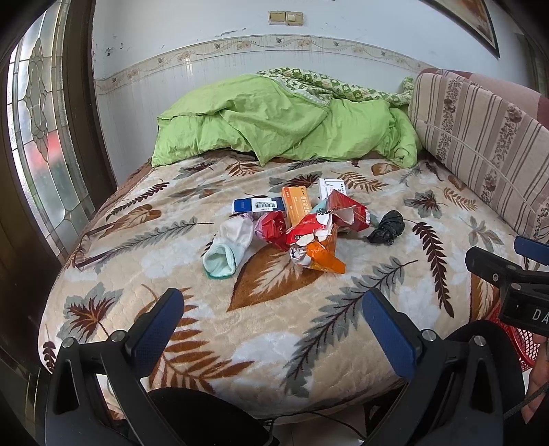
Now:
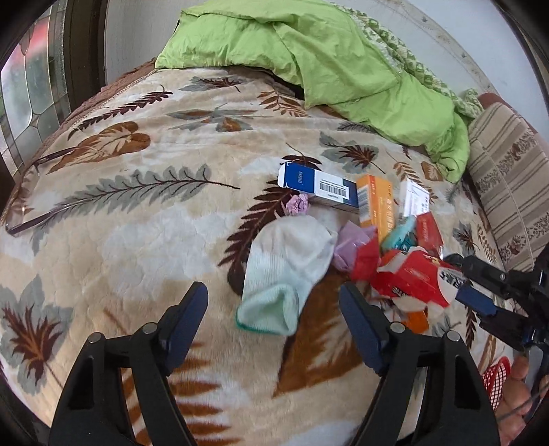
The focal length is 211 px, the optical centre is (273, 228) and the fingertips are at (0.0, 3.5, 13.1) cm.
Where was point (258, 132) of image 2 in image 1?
[223, 191]
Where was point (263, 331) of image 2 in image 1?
[221, 277]
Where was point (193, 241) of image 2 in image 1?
[188, 249]
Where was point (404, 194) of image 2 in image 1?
[321, 189]
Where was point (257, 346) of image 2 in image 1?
[219, 286]
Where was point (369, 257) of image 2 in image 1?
[267, 223]
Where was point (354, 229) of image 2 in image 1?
[264, 215]
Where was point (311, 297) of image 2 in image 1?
[252, 259]
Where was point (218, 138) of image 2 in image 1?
[199, 202]
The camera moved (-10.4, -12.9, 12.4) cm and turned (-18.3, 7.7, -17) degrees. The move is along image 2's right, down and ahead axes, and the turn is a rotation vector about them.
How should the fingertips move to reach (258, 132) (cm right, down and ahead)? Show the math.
In image 1: (223, 191)
Lens distortion: small
Corrected for the turn = (223, 191) rotated by (18.3, -7.7, 17) degrees = (210, 91)
Shift in x = 210 - 258 = -48 px
Pixels from centre = 210 - 273 = -63 px
Depth = (focal length * move right - pixels from centre * move ahead) / shift = (211 * (-10.4) - (-63) * 12.4) / (-48) = (-2194.4 - (-781.2)) / (-48) = -1413.2 / (-48) = 29.4 cm
Right of the camera ≈ -2.3 cm
Down from the camera ≈ -14.5 cm
From the fingertips = (right, down, depth) - fingertips = (-2.3, -14.5, 29.4) - (0.0, 3.5, 13.1) = (-2.3, -18.0, 16.3) cm
If I closed now, would that point be between the fingertips? no
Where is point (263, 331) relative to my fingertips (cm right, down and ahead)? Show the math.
In image 1: (221, 277)
Lens distortion: small
Corrected for the turn = (221, 277) rotated by (18.3, -7.7, 17) degrees = (188, 188)
Shift in y = 188 - 331 = -143 px
Pixels from centre = 188 - 228 = -40 px
Depth = (focal length * move down - pixels from centre * move ahead) / shift = (211 * (-12.9) - (-40) * 12.4) / (-143) = (-2721.9 - (-496)) / (-143) = -2225.9 / (-143) = 15.6 cm
Right of the camera ≈ -0.9 cm
Down from the camera ≈ 8.4 cm
From the fingertips = (right, down, depth) - fingertips = (-0.9, 8.4, 15.6) - (0.0, 3.5, 13.1) = (-0.9, 4.9, 2.5) cm
If I closed now, would that point be between the fingertips? no
